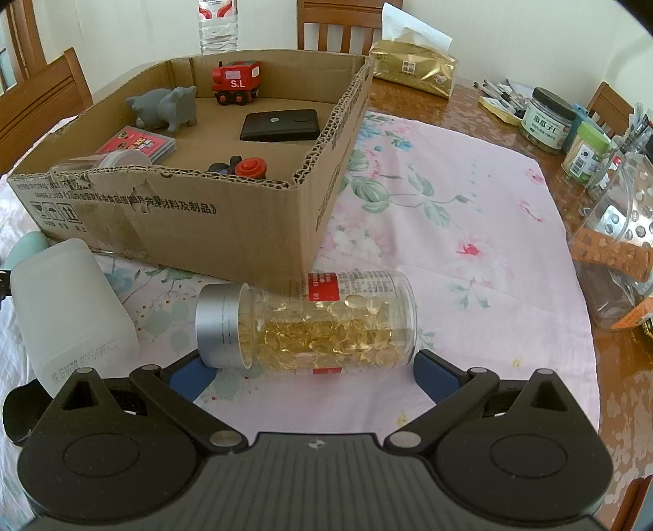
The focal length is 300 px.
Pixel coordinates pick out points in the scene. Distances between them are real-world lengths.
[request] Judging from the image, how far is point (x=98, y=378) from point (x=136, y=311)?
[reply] 100 mm.
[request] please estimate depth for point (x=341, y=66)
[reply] 254 mm.
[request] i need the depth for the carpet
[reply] I can't see the carpet here.
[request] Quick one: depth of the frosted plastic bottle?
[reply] 109 mm.
